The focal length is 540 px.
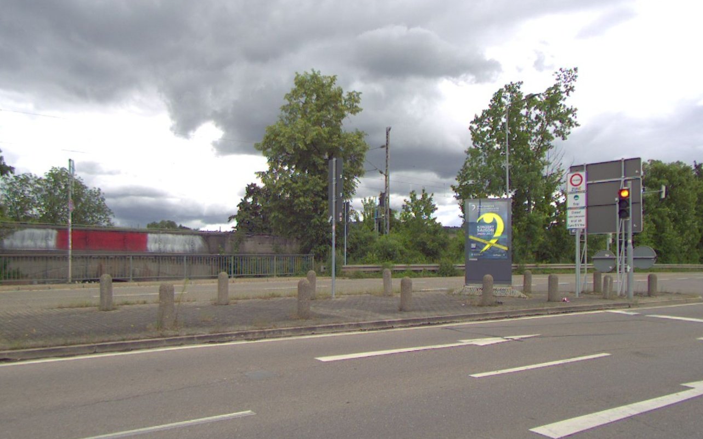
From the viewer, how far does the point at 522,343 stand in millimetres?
8911

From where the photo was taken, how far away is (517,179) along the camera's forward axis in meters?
41.2

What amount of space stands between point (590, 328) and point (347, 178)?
63.7 feet

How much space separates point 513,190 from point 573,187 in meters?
24.0

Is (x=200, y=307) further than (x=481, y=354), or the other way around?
(x=200, y=307)

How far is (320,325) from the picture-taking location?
9.58 m

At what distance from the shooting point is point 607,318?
12.3 m

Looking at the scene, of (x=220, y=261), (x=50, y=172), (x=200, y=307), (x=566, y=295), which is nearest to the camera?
(x=200, y=307)

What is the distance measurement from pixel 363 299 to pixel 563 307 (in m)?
5.01

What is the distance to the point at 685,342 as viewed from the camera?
30.6 feet

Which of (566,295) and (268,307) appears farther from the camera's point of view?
(566,295)

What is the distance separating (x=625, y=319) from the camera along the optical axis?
1221 centimetres

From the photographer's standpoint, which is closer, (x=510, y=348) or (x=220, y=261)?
(x=510, y=348)

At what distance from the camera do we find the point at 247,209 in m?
45.8

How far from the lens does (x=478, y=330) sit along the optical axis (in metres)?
10.3

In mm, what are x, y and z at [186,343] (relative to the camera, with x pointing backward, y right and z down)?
(-7976, -2522, 1815)

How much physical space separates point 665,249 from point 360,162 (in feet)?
130

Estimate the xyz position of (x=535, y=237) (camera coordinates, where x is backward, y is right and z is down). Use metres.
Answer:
(-40.66, 13.12, 1.30)

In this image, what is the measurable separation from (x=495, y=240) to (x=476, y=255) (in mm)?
743

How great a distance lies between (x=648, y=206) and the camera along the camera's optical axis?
5491 cm

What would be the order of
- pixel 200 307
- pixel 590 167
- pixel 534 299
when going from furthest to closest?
pixel 590 167 → pixel 534 299 → pixel 200 307

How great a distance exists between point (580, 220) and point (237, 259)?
62.2ft

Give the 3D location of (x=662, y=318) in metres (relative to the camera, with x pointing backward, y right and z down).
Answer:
(-12.47, 6.71, 2.09)
